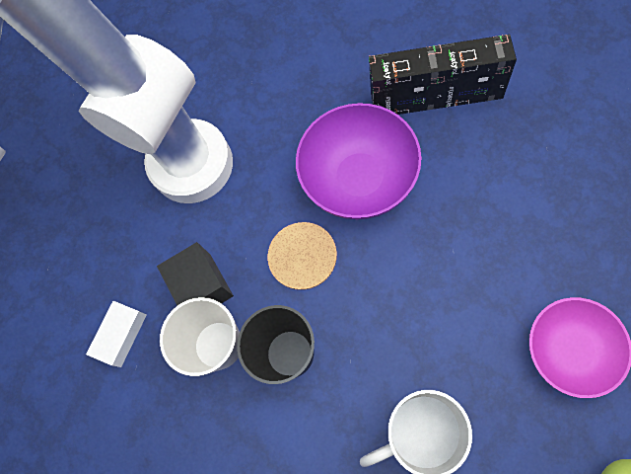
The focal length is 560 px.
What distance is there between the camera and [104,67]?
537 mm

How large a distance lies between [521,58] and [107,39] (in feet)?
1.751

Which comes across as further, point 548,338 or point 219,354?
point 219,354

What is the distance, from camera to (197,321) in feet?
2.225

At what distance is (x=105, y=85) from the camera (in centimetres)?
55.1

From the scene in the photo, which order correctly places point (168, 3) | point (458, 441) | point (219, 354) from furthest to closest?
point (168, 3) > point (219, 354) > point (458, 441)

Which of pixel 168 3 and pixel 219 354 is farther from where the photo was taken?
pixel 168 3

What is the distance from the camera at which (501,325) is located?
2.160 feet

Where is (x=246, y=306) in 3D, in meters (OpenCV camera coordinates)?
(-0.085, 0.086, 0.706)

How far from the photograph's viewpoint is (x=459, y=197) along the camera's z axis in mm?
714

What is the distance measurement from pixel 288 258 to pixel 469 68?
32.2 centimetres

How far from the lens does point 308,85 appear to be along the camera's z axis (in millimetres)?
794

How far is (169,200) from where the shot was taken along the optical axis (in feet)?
2.510

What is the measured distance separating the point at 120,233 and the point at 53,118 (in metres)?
0.216

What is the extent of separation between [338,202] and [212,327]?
0.221 m

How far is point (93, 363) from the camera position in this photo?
708mm

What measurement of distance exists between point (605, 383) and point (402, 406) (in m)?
0.225

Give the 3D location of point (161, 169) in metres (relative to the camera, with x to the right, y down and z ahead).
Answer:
(-0.199, -0.087, 0.741)

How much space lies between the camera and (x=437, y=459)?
0.619 m

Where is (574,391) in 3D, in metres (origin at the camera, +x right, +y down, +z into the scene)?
(0.283, 0.169, 0.604)

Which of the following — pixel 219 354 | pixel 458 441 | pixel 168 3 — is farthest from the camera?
pixel 168 3

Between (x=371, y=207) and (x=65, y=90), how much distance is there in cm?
48.7
